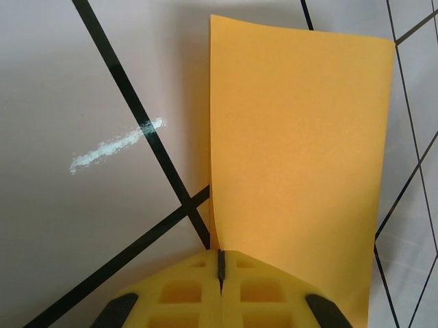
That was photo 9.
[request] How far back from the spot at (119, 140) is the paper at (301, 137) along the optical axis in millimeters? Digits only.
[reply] 40
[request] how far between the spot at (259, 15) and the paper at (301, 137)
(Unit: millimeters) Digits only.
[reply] 53
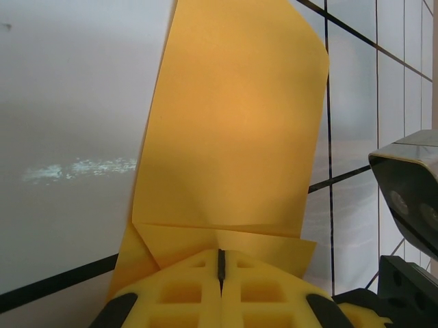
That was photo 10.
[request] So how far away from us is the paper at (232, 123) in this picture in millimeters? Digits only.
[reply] 104
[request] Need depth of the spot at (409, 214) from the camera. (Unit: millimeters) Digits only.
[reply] 99
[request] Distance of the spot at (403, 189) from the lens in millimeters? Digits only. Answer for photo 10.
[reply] 95
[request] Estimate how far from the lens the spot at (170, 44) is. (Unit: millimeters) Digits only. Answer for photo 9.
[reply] 86
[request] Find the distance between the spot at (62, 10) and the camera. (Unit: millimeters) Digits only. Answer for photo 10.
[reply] 63
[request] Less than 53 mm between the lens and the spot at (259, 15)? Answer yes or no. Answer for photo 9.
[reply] No
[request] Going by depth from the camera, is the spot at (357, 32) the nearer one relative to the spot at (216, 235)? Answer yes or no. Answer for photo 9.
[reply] No
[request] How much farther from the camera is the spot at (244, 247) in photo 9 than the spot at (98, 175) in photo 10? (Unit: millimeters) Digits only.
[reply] 33
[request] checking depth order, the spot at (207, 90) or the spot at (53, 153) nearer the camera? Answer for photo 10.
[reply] spot at (53, 153)
